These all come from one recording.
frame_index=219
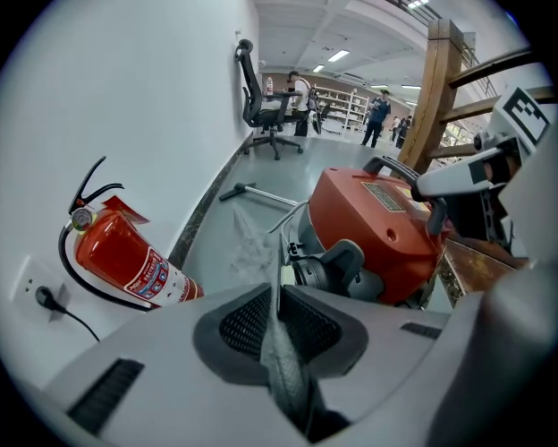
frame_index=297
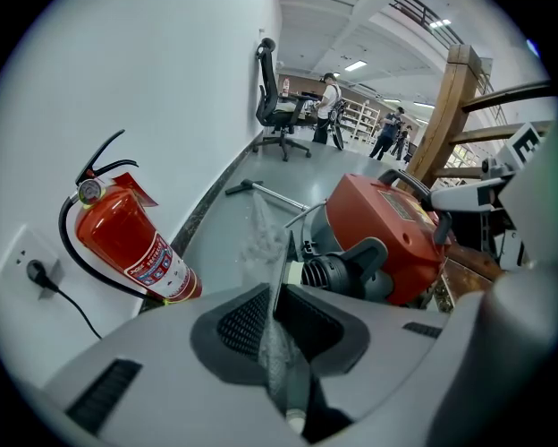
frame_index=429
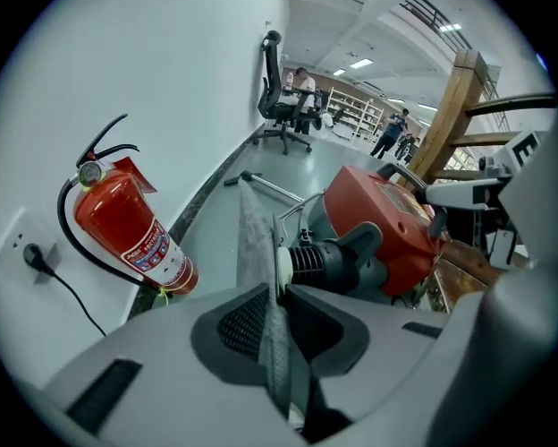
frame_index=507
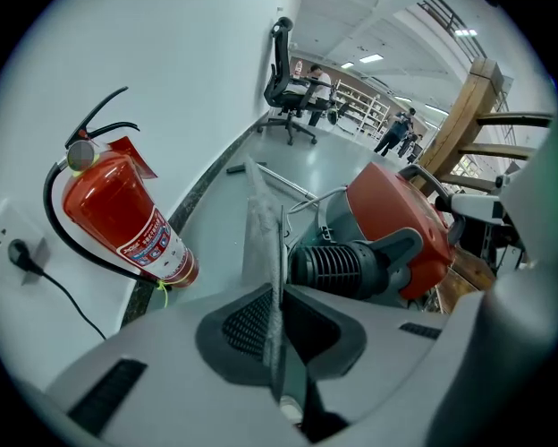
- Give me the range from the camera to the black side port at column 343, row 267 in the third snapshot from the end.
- 5.0 inches
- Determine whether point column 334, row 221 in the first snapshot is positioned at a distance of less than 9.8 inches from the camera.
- yep
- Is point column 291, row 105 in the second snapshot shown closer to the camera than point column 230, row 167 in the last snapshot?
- nope
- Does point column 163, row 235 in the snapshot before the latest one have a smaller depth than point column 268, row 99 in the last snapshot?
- yep
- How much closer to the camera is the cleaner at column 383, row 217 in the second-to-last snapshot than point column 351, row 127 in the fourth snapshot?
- 164.2 inches
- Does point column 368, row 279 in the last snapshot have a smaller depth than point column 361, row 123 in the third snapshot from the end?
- yep
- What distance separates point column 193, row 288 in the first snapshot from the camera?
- 14.3 inches
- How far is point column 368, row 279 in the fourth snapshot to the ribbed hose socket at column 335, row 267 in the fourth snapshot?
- 1.6 inches
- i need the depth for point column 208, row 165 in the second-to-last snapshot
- 25.2 inches
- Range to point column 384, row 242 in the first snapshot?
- 3.7 inches
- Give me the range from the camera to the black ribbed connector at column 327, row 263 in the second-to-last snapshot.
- 4.8 inches
